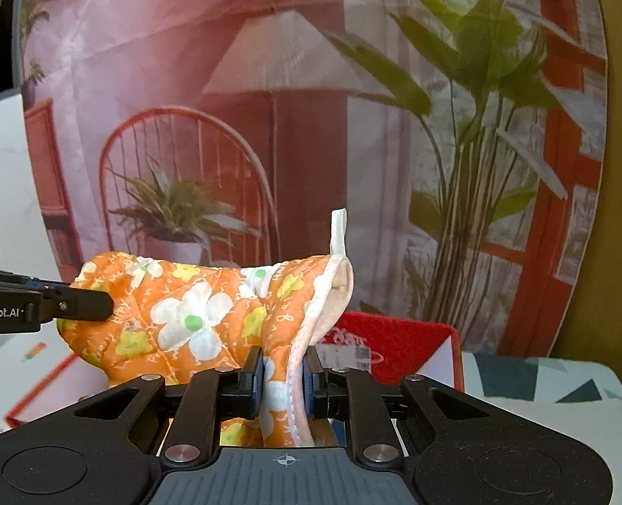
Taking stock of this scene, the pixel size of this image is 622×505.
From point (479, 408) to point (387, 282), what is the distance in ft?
1.524

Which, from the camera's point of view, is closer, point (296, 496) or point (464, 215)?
point (296, 496)

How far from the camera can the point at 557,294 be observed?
42.9 centimetres

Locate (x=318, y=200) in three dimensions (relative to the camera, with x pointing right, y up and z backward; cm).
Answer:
(1.2, 7.8, -50.4)

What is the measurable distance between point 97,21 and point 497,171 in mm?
769

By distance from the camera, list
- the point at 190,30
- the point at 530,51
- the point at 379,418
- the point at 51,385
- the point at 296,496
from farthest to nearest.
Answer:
the point at 190,30 → the point at 530,51 → the point at 51,385 → the point at 379,418 → the point at 296,496

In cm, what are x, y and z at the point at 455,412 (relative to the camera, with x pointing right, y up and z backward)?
(3.7, -3.9, -7.2)

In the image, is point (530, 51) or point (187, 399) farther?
point (530, 51)

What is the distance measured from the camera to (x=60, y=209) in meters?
0.690

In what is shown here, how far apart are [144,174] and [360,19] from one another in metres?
0.464

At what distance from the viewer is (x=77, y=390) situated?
21.6cm

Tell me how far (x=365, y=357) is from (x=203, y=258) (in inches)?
16.19

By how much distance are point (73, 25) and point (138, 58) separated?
0.253m

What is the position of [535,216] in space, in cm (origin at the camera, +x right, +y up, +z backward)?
(32.4, 5.7, -40.5)

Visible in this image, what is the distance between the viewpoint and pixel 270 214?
0.536m

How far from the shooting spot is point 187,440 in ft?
0.184

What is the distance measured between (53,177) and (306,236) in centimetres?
67.2

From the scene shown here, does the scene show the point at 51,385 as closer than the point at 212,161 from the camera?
Yes

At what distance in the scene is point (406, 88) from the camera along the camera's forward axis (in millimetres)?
401

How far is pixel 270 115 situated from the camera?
1.541ft

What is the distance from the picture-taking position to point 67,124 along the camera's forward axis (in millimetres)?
578

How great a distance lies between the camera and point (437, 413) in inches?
2.66

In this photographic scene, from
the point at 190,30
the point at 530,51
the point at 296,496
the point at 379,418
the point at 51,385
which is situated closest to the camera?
the point at 296,496
